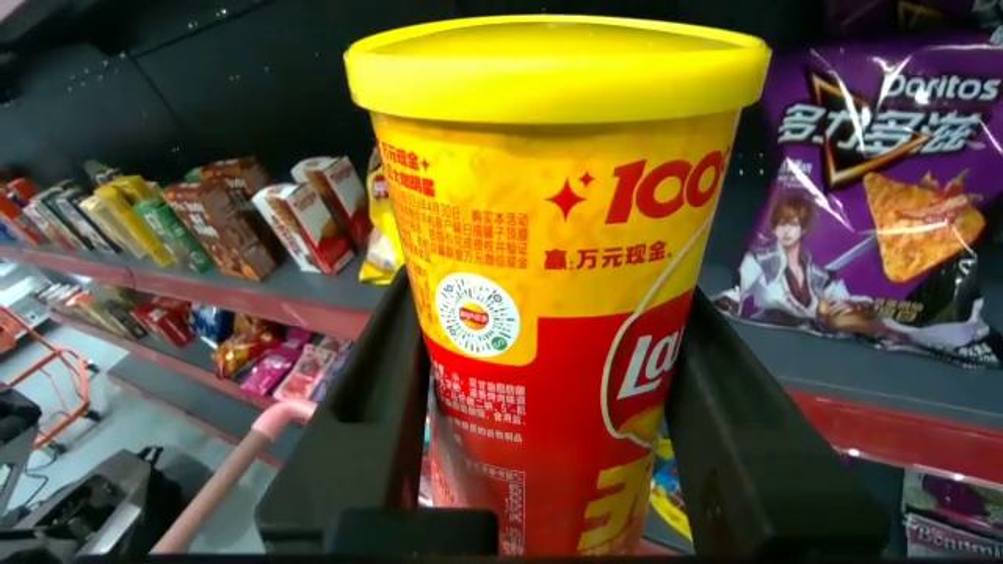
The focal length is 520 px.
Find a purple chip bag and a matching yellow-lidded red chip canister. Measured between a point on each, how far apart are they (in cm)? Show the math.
Purple chip bag: at (858, 268), depth ≈ 36.6 cm
Matching yellow-lidded red chip canister: at (555, 118), depth ≈ 5.6 cm
Difference in the image plane ≈ 24.6 cm
Depth difference = 36.6 − 5.6 = 31.0 cm
Distance = √(difference in the image plane² + depth difference²) = √(24.6² + 31.0²) = 39.6 cm
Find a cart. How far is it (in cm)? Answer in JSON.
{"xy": [778, 502], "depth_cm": 6.5}
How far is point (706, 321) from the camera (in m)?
0.10
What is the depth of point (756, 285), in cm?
41.9
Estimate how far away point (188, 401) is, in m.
2.04
